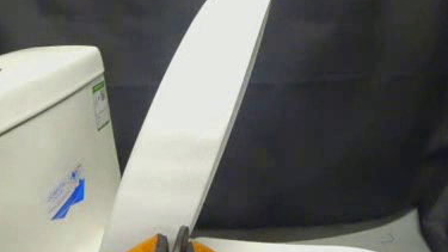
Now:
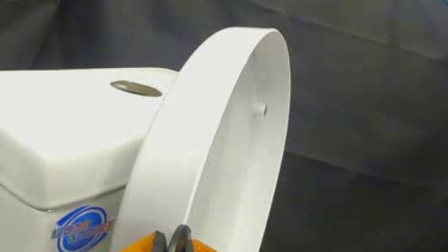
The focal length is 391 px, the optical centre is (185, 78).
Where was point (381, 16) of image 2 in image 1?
out of view
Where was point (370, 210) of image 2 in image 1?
[320, 119]
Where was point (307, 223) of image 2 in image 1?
[264, 150]
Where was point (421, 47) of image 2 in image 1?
out of view
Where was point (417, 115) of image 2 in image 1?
[325, 16]
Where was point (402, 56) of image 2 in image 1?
out of view
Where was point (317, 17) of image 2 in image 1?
out of view
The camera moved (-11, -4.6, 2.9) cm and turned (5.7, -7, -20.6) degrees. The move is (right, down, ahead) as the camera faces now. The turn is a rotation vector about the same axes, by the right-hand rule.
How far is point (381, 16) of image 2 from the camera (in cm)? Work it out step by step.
Match in image 1: out of view, so can't triangulate
Estimated depth ≈ 100.7 cm
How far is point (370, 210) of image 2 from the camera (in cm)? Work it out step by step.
Match in image 1: (320, 119)
Lens distortion: too large to triangulate
Estimated depth ≈ 98.1 cm
